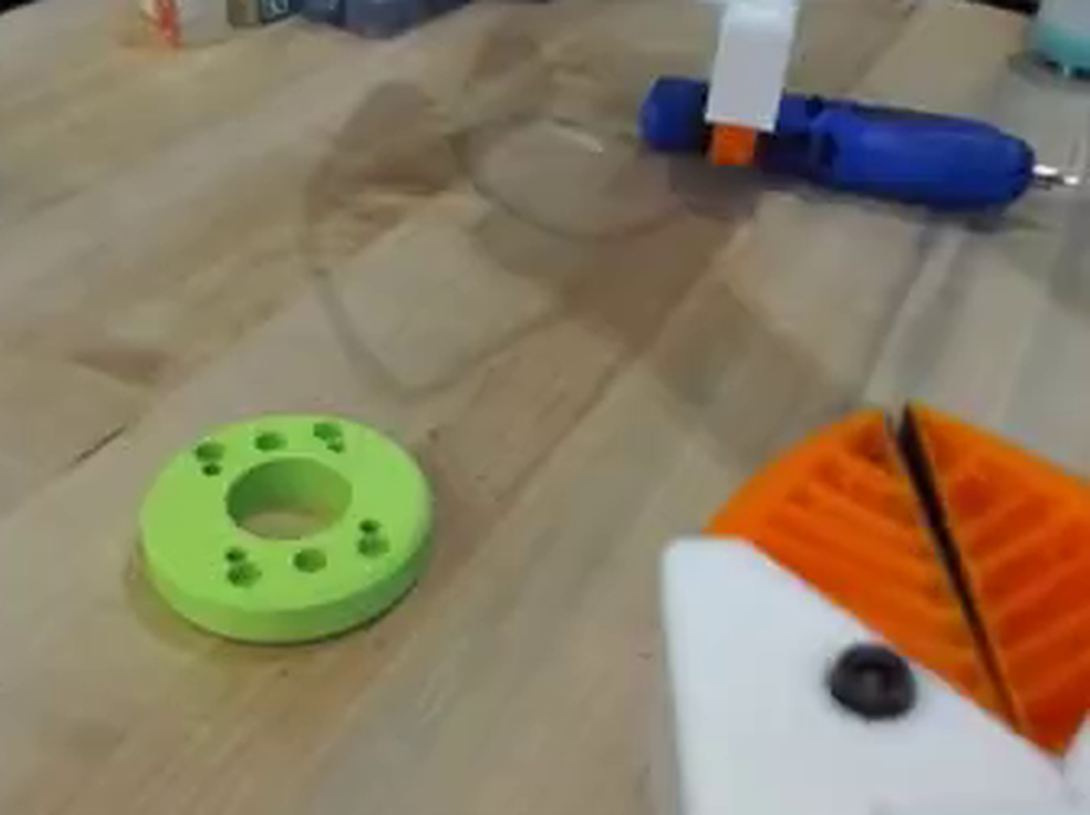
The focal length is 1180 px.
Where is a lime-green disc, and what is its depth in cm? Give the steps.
Location: (289, 499)
Edges: (140, 528), (428, 528)
Span in the image = 428 - 140 = 288 px
Physical span ~ 8.6 cm
Depth = focal length * physical span / span in the image = 1180 * 8.6 / 288 = 35.2 cm
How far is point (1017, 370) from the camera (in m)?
0.51
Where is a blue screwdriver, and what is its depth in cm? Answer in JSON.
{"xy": [929, 160], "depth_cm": 59.2}
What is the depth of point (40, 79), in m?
0.62
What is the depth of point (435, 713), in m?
0.34
